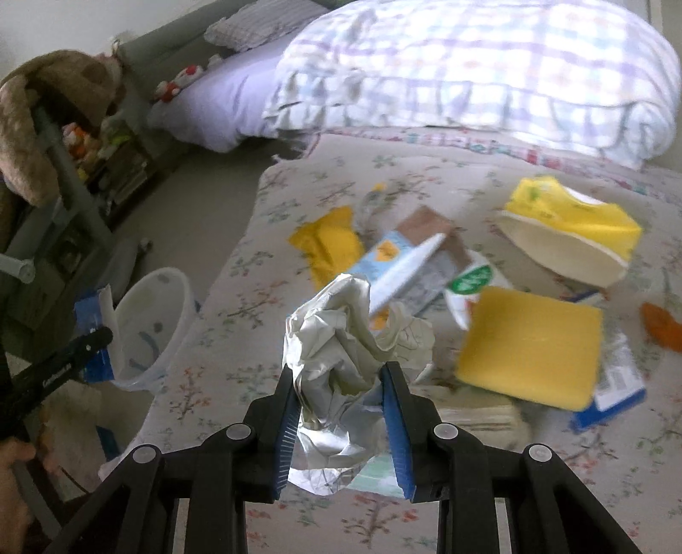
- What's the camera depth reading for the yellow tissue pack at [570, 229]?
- 7.0 inches.
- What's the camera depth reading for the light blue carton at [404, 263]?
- 6.7 inches.
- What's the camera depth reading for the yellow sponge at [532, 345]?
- 5.1 inches.
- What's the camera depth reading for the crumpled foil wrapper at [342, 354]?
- 4.1 inches.
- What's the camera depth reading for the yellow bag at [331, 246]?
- 10.6 inches.
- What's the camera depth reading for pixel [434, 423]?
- 3.0 inches.
